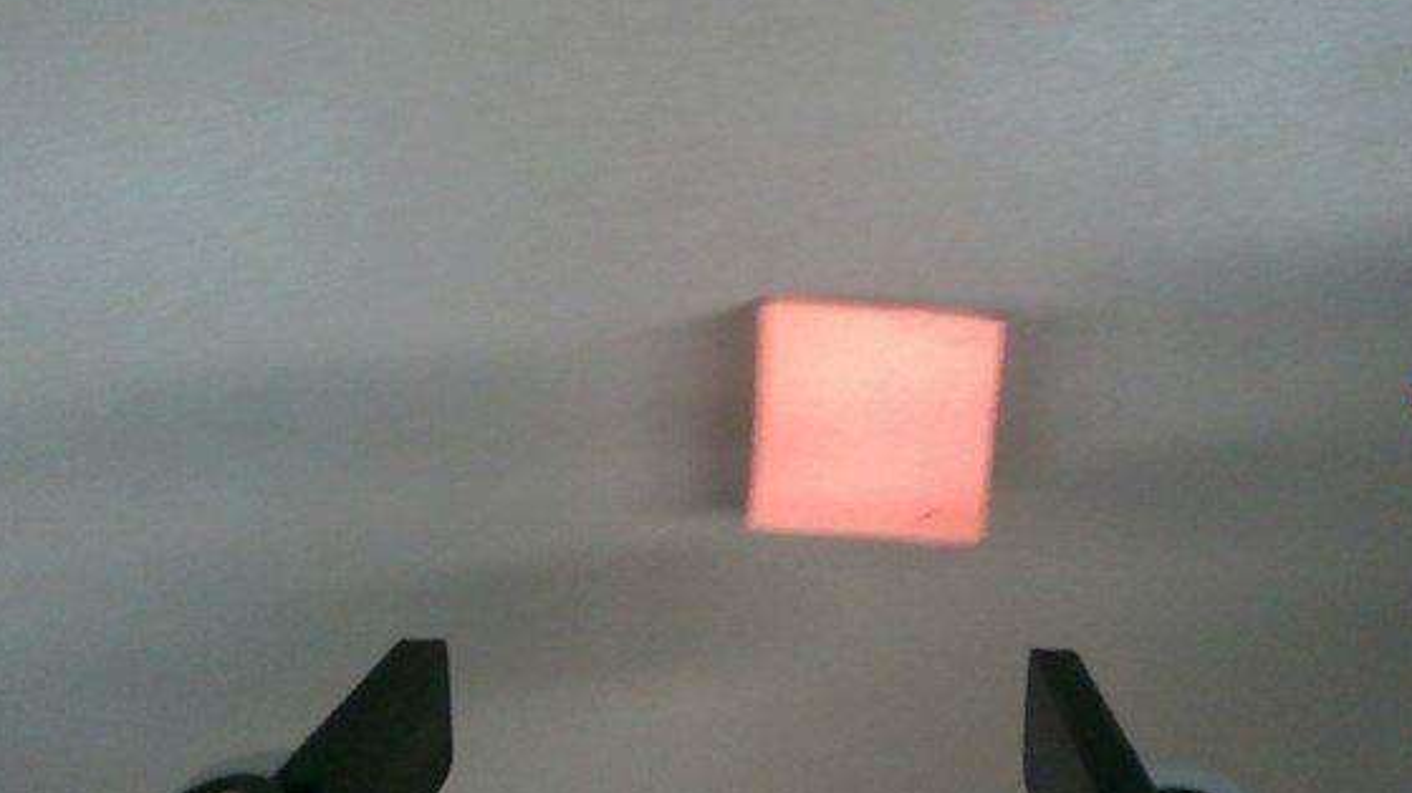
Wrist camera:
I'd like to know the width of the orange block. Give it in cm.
6.5 cm
